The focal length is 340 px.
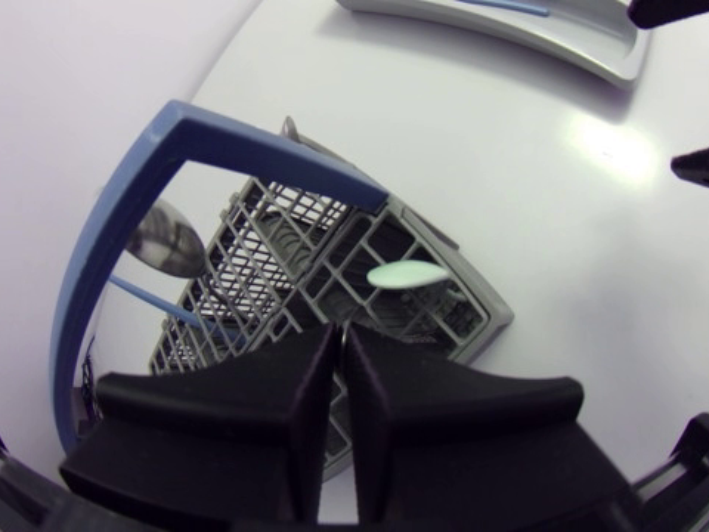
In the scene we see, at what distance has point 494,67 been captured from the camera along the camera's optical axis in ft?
0.753

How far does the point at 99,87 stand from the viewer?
39.0cm

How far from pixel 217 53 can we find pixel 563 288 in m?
0.652

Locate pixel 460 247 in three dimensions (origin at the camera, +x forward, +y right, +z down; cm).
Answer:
(23.3, 7.6, -1.3)

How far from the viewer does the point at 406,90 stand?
0.273 metres

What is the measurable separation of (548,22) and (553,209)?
0.176m

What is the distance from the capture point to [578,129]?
0.190 meters

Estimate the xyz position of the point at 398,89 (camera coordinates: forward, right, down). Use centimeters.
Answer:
(27.8, 4.2, -16.3)

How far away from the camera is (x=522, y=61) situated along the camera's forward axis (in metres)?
0.216

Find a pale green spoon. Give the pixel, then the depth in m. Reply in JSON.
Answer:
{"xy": [405, 274], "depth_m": 0.097}

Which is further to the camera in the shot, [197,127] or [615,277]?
[615,277]

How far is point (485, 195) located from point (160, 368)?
0.916 ft

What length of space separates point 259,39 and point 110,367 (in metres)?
0.740

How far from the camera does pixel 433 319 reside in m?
0.116

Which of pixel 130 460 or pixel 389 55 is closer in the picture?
pixel 130 460

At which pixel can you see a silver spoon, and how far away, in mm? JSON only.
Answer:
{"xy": [169, 244], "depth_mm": 112}

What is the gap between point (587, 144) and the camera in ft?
0.612

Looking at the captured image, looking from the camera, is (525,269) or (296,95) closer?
(525,269)

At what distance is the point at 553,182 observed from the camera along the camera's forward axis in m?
0.200
